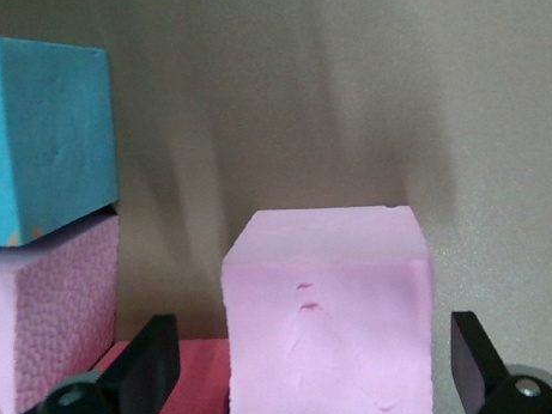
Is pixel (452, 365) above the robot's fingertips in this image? No.
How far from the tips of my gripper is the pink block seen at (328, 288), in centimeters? Looks like 4.3 centimeters.
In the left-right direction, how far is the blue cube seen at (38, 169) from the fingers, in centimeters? I'd say 8.5 centimeters to the left.
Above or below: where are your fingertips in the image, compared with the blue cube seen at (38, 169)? In the image, the fingertips are below the blue cube seen at (38, 169).
